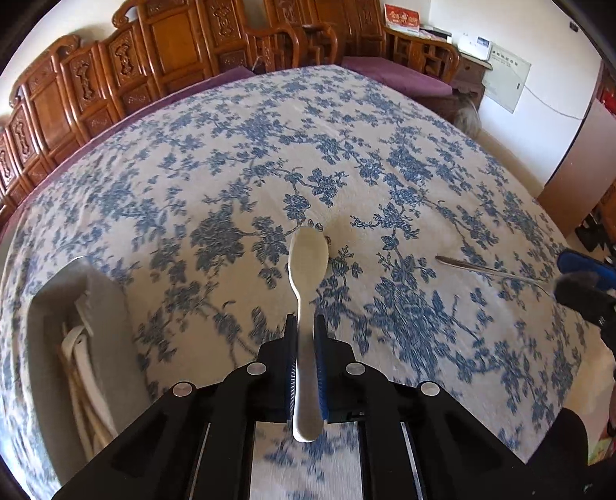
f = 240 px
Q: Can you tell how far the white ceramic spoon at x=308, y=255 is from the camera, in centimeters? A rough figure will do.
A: 16
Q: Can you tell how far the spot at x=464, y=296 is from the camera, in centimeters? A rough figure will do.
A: 17
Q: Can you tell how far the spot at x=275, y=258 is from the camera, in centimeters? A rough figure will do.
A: 19
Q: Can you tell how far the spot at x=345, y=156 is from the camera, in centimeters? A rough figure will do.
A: 27
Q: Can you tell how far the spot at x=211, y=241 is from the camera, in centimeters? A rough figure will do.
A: 20
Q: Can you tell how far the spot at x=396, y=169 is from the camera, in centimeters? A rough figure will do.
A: 25
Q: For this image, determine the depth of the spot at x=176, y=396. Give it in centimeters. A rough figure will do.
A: 6
